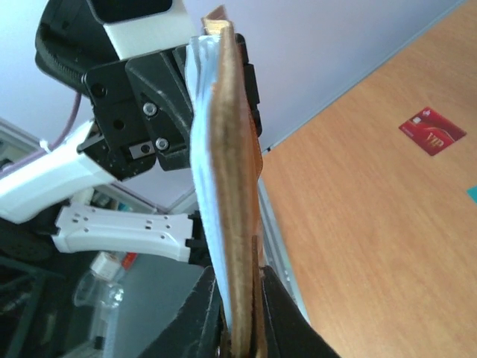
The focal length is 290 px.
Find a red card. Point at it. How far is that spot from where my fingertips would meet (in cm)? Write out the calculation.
Where the fingertips would meet: at (238, 280), depth: about 9.5 cm
Red card: at (431, 130), depth: about 44.5 cm
Ahead = object depth - fingertip depth = 44.5 - 9.5 = 35.0 cm
Right of the fingertips: about 29.8 cm
Down from the fingertips: about -10.4 cm
Straight-line distance = sqrt(ahead^2 + right^2 + down^2) = sqrt(35.0^2 + 29.8^2 + (-10.4)^2) = 47.1 cm
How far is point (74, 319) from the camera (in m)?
2.69
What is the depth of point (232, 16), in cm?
55.4
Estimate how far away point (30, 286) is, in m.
3.26
